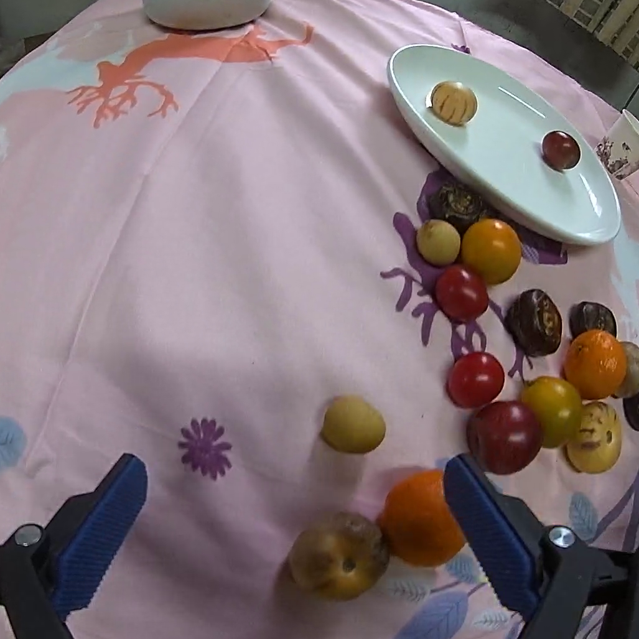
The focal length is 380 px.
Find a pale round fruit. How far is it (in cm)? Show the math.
Location: (354, 427)
Endpoints: (324, 418), (385, 432)
Span in pixels = √((385 − 324)² + (432 − 418)²) = 63 px
Actual span ≈ 2.8 cm
Depth = focal length × actual span / span in pixels = 380 × 2.8 / 63 = 16.9 cm
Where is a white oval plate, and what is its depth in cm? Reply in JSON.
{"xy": [496, 154], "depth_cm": 27.2}
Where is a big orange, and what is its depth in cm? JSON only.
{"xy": [419, 528], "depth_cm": 13.9}
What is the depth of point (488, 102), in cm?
30.6
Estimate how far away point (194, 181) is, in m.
0.21
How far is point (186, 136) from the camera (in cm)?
22.2
